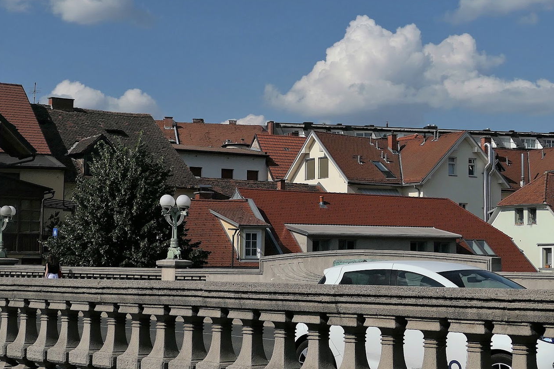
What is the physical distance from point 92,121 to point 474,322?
185ft

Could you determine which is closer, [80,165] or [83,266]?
[83,266]

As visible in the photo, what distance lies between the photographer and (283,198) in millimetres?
51951

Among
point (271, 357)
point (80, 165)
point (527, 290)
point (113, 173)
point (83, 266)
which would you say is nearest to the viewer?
point (527, 290)

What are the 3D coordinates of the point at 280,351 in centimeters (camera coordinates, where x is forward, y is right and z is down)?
(547, 2, 110)

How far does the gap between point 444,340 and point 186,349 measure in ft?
6.88

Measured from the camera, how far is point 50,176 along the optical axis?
164 ft

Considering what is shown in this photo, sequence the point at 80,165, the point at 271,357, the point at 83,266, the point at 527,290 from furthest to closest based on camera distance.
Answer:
the point at 80,165 > the point at 83,266 > the point at 271,357 > the point at 527,290

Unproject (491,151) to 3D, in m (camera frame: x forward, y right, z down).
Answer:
(74.33, 19.08, -2.98)

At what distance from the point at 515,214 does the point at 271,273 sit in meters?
40.8

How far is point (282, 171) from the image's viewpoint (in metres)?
75.7

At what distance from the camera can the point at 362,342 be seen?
5.13 meters

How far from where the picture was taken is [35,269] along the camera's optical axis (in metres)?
26.1

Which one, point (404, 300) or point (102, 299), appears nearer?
point (404, 300)

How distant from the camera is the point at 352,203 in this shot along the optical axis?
5517 cm

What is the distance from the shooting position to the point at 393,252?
1175 inches

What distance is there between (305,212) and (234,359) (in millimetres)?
45811

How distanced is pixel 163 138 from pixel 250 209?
15.2 metres

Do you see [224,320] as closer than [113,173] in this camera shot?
Yes

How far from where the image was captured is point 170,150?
59.6m

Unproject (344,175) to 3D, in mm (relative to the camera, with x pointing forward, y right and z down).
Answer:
(68906, 5590, -780)

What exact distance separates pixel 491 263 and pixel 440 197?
43773mm

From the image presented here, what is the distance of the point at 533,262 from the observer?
64.7 meters
